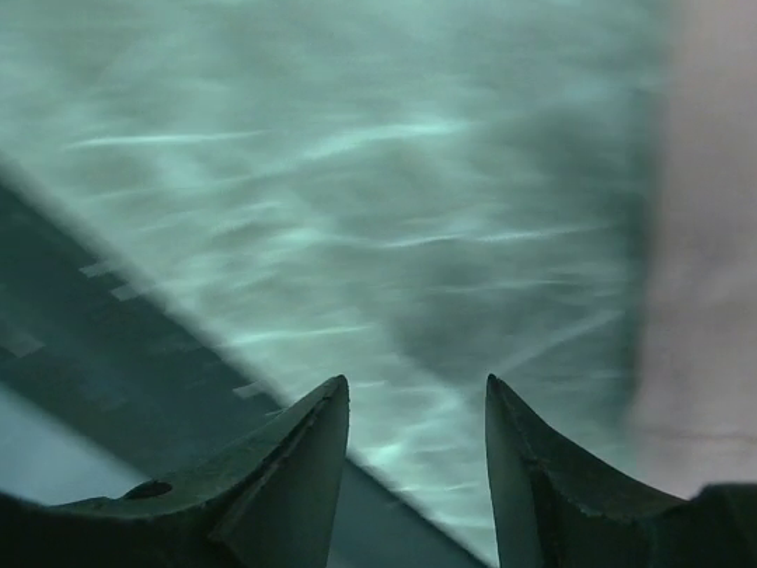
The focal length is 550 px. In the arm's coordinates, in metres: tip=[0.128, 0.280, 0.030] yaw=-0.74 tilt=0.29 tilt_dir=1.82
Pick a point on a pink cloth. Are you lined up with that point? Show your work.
Pink cloth: pixel (754, 393)
Spot straight below the gripper: (432, 342)
Offset right in the image ≈ 0.089 m
Offset up in the image ≈ 0.000 m
Image right, in the arm's axes = (cos(yaw), sin(yaw)) = (cos(-0.74), sin(-0.74)) = (0.738, -0.674)
Image up, in the arm's axes = (-sin(yaw), cos(yaw)) = (0.674, 0.738)
Move = offset right × image right + offset up × image up = 0.089 × (0.738, -0.674) + 0.000 × (0.674, 0.738) = (0.066, -0.060) m
Goal = tip + move = (0.128, 0.280) + (0.066, -0.060) = (0.194, 0.220) m
Distance to move = √(0.066² + (-0.060)²) = 0.089 m
Lined up (within 0.02 m)? 0.089 ≥ 0.02, so no
